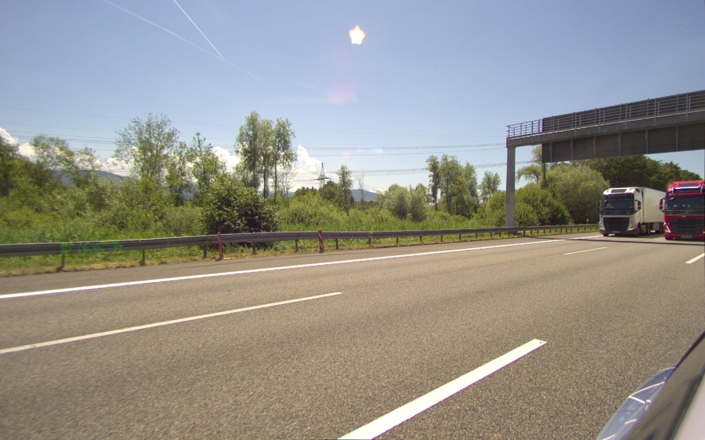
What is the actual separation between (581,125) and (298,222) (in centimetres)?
2163

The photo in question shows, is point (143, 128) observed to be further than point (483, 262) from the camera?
Yes

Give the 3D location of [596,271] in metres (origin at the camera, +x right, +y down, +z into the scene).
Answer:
(6.60, 1.44, 9.68)

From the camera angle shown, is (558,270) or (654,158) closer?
(558,270)

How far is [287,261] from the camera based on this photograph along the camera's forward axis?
11767mm

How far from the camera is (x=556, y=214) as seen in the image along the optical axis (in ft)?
144

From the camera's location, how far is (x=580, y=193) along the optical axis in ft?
170

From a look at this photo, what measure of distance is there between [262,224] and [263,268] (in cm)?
680

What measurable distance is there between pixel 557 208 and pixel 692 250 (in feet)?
94.7

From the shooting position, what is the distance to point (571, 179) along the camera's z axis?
5272 cm

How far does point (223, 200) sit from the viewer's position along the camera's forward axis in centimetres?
1679

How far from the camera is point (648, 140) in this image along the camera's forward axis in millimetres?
24407

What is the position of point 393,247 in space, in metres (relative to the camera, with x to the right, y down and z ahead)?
(2.10, 1.43, 16.90)

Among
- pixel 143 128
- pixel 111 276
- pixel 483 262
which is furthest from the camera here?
pixel 143 128

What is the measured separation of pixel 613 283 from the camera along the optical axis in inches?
313

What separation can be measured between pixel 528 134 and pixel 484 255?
19.6 metres

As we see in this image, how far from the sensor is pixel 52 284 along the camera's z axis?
7.83 m

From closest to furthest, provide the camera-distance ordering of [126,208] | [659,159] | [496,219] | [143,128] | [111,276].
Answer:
[111,276]
[126,208]
[143,128]
[496,219]
[659,159]

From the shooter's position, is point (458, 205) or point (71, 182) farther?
point (458, 205)

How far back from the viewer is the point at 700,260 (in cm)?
1216

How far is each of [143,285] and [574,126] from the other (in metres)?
30.1

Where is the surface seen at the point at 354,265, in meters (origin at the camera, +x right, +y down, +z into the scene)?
(0.22, 1.44, 10.93)

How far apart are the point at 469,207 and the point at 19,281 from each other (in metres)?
61.2
